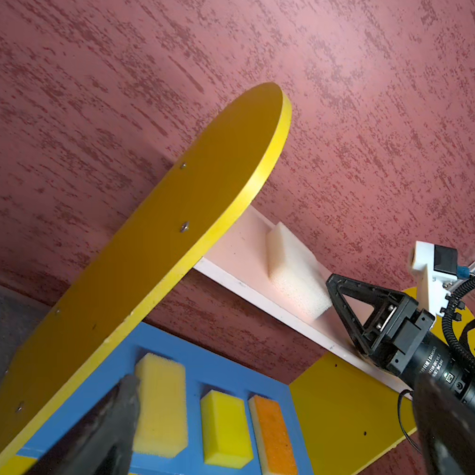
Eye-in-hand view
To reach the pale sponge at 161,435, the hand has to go left.
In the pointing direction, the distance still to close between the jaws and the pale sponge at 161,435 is 17.5cm.
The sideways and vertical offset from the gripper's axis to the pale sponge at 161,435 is 13.8cm left and 31.8cm down.
